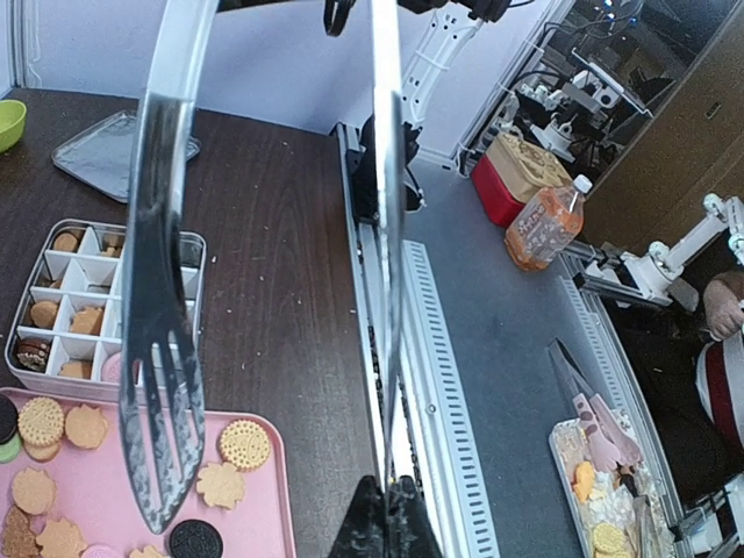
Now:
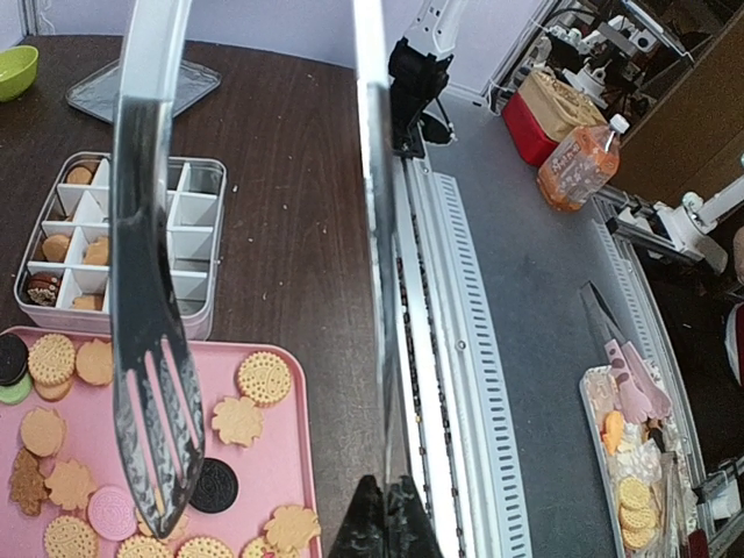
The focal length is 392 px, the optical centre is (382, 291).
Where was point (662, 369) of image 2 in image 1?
[632, 416]
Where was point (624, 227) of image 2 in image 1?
[591, 281]
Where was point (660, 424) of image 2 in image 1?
[632, 470]
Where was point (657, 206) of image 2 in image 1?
[624, 256]
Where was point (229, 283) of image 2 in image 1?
[210, 352]
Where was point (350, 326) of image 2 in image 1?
[325, 394]
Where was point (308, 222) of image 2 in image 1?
[284, 293]
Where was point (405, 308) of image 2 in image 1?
[377, 375]
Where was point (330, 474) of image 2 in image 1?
[310, 534]
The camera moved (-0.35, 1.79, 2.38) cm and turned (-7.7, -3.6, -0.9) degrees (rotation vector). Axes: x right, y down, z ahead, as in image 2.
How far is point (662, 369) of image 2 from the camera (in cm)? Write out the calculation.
In image 1: (632, 416)
Lens distortion: too large to triangulate
Estimated depth ≈ 55.7 cm
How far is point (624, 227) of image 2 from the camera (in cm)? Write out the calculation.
In image 1: (591, 281)
Lens distortion: too large to triangulate
Estimated depth ≈ 70.0 cm
